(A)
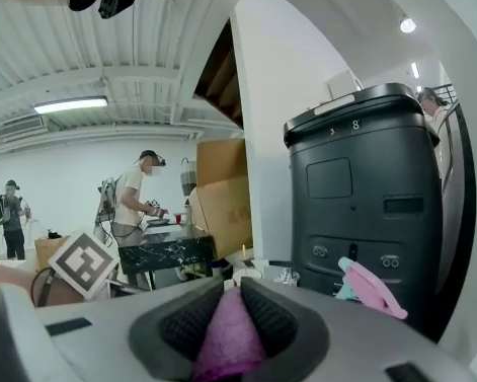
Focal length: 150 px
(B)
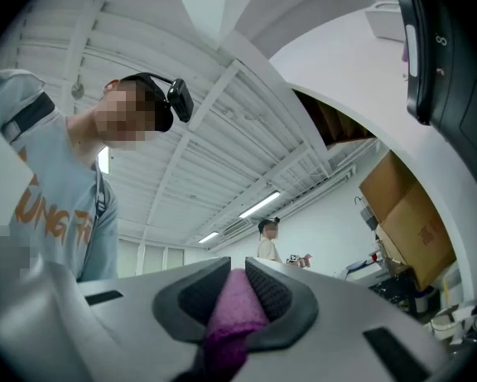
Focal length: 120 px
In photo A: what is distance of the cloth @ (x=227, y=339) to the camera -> About 6.5 cm.
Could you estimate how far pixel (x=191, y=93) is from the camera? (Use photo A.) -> The depth is 207.7 cm.
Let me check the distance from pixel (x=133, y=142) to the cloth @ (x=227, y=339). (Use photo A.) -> Somewhere around 369.9 cm.
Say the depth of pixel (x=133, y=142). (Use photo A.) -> The depth is 279.0 cm.
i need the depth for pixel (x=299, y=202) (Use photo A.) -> The camera is 57.3 cm from pixel (x=299, y=202).
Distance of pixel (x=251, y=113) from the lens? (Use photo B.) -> 165.8 cm, roughly.
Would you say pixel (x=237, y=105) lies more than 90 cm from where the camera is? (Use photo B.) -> yes
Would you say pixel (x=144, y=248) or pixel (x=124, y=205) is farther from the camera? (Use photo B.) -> Pixel (x=144, y=248) is the farther one.
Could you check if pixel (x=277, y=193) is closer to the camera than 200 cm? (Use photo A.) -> yes
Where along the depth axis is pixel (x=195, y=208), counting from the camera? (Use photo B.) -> Around 322.3 cm.
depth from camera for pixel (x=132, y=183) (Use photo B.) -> 214.8 cm or so.
